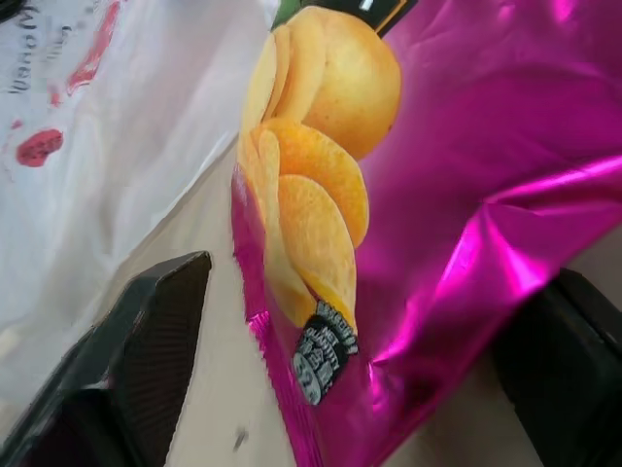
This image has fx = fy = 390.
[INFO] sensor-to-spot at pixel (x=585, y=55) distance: 0.07 m
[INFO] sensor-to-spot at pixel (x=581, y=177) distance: 0.06 m
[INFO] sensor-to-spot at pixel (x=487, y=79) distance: 0.08 m
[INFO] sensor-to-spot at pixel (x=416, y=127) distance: 0.08 m
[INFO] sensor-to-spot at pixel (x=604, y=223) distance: 0.07 m
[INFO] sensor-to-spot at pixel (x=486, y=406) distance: 0.07 m
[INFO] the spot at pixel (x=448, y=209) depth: 0.07 m
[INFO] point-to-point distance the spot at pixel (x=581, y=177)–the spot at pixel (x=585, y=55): 0.02 m
